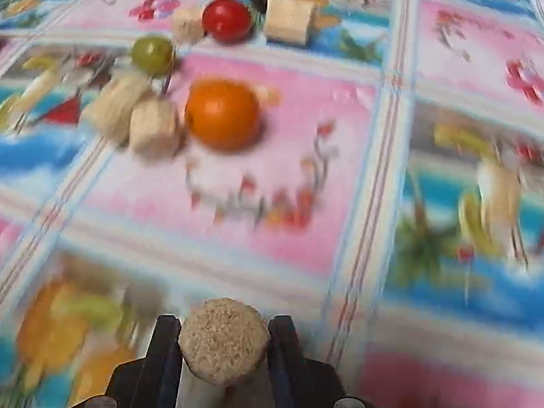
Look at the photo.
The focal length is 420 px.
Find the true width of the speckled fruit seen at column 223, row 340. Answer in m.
0.023
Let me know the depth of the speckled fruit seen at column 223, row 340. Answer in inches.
4.1
